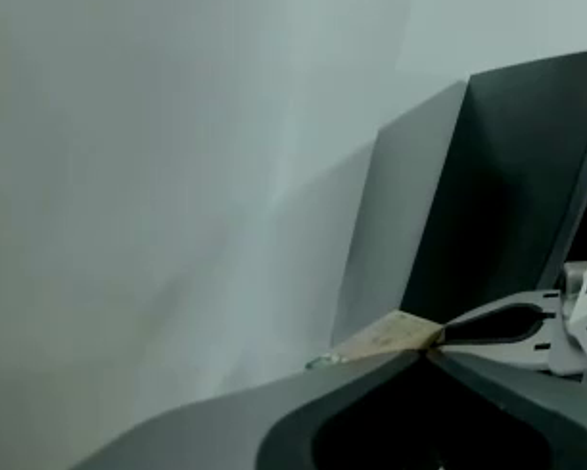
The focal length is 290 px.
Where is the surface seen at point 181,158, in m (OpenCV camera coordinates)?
(-0.190, -0.121, 0.497)

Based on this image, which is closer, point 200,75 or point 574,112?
point 574,112

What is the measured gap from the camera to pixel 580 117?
19.7 cm

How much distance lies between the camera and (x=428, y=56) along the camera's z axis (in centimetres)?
45.9

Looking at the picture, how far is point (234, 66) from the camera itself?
44.0cm

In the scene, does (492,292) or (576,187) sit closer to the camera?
(576,187)

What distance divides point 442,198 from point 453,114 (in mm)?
184

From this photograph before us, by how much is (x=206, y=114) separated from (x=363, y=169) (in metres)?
0.28

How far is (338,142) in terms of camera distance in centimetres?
48.5

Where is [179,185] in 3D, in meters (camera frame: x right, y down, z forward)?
(-0.195, -0.080, 0.514)

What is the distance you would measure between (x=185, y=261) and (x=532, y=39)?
86.3 cm

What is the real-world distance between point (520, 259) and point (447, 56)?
43.2 cm

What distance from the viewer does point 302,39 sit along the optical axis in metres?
0.42

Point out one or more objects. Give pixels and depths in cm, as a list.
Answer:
- open black fridge (499, 183): 34.7 cm

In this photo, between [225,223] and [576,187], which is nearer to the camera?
[576,187]

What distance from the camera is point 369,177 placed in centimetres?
56.7

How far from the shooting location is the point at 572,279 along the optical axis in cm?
13.4

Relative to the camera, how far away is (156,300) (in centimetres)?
59.5
